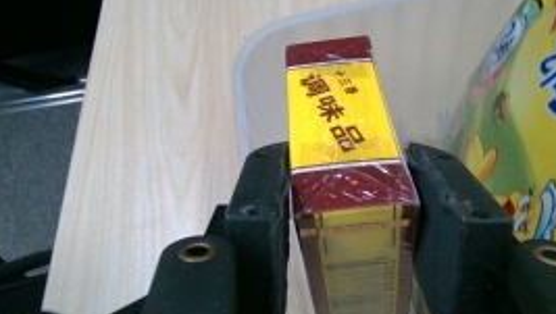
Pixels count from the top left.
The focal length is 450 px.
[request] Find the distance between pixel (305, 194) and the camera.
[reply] About 8.3 centimetres.
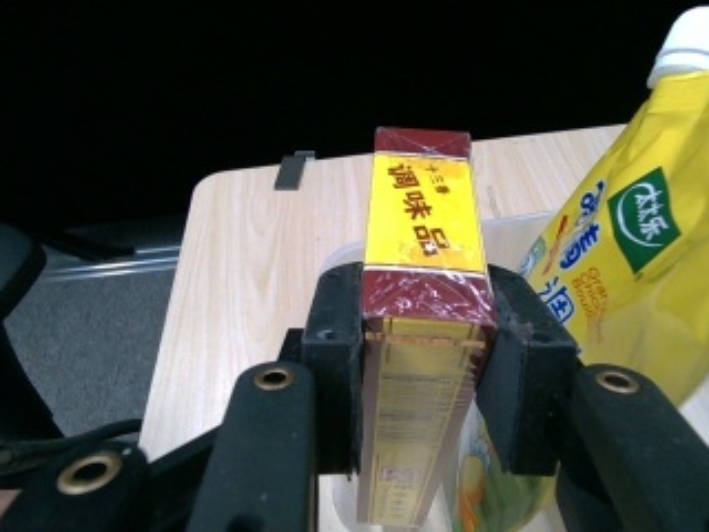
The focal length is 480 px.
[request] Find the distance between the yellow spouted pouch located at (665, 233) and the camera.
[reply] About 13.1 centimetres.
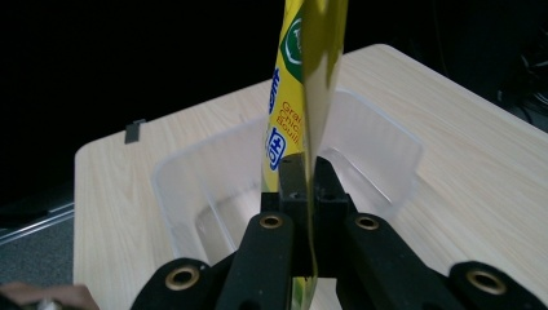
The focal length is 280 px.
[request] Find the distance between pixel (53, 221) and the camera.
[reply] About 113.5 centimetres.
